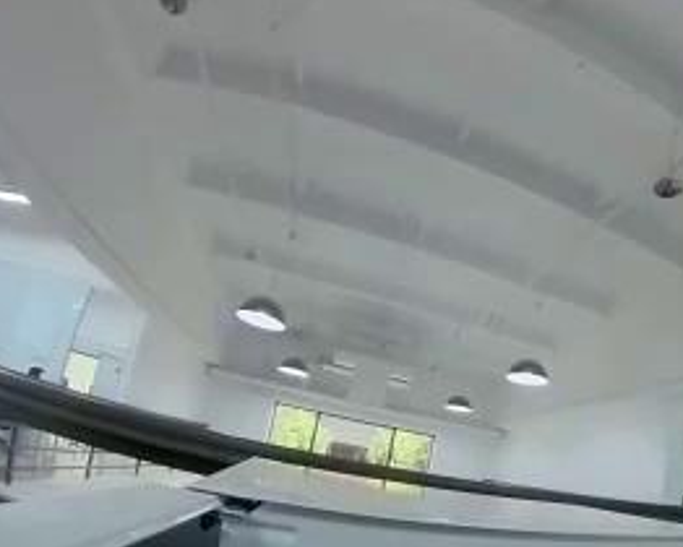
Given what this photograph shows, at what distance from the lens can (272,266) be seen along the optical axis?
631.5 cm

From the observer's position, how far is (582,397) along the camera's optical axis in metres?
4.672

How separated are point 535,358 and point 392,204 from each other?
361.8cm

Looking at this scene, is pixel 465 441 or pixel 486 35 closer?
pixel 486 35

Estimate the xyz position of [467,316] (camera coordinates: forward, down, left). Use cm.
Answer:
(584.7, 61.6, -188.2)

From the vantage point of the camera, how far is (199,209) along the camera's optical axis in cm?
593.5

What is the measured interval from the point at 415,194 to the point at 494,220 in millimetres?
933

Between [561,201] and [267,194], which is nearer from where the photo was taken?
[561,201]

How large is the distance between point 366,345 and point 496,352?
2.356 m

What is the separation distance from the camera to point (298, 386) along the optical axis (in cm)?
696.6

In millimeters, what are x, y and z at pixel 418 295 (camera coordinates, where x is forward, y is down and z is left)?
(5976, 313, -1124)

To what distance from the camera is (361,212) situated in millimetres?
5158

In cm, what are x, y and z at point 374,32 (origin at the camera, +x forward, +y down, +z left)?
(306.0, -185.5, -12.5)

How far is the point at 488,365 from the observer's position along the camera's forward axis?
6.702 meters

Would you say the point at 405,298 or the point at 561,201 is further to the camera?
the point at 405,298

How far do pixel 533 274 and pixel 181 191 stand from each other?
4652mm

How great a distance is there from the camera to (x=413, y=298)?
5961mm

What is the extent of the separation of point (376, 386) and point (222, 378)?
2.693m

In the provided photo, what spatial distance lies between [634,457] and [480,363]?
344.7cm

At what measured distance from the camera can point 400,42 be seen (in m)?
3.051

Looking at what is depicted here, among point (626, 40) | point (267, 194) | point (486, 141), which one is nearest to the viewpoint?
point (626, 40)

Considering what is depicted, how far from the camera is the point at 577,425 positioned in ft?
15.474

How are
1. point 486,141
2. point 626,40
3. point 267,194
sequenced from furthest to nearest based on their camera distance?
point 267,194, point 486,141, point 626,40
